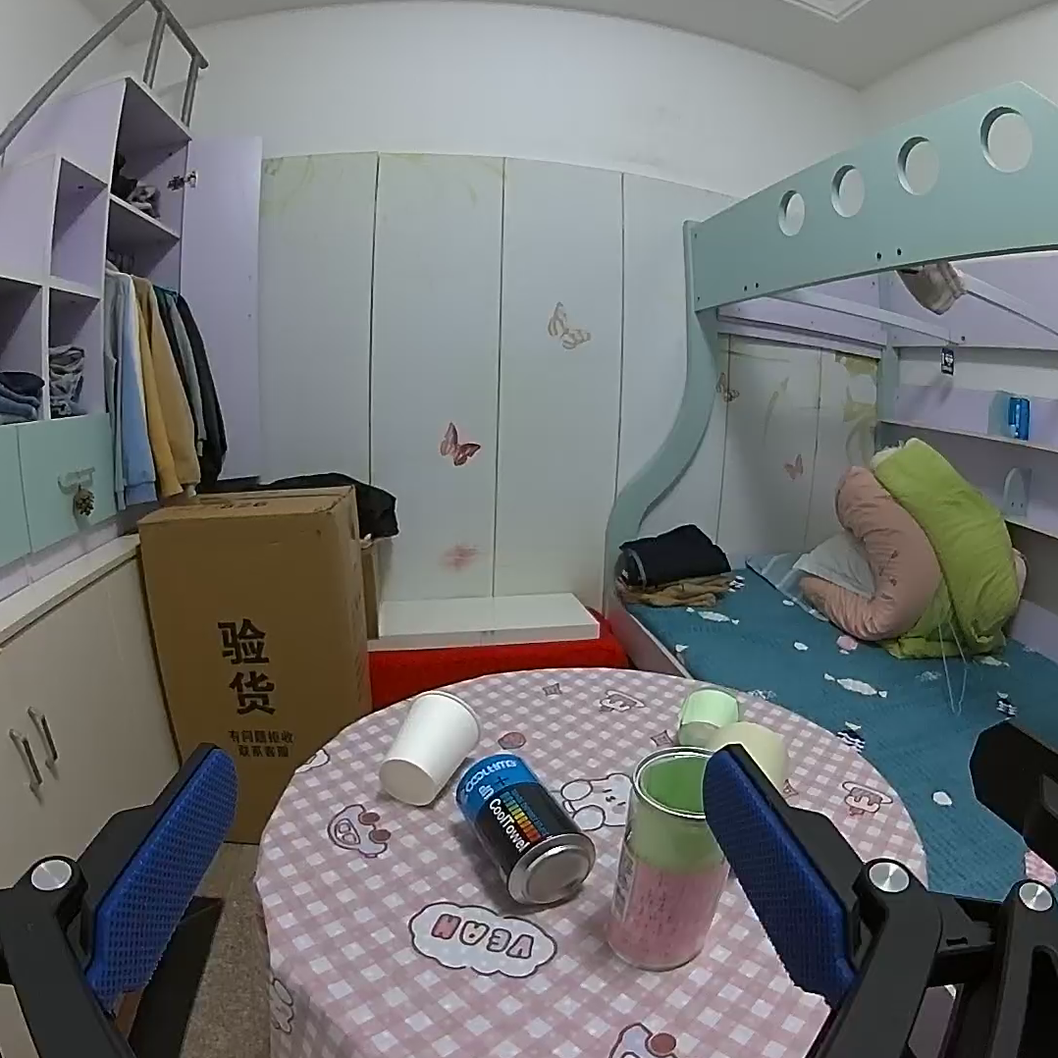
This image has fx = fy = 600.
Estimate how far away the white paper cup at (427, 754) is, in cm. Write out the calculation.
Physical span ≈ 10.3 cm
Endpoints: (404, 802), (457, 697)
Span in the image = √((457 - 404)² + (802 - 697)²) = 118 px
Depth = focal length · physical span / span in the image = 600 · 10.3 / 118 = 52.4 cm
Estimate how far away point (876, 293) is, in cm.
174.3
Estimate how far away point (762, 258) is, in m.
1.28
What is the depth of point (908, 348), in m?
1.73
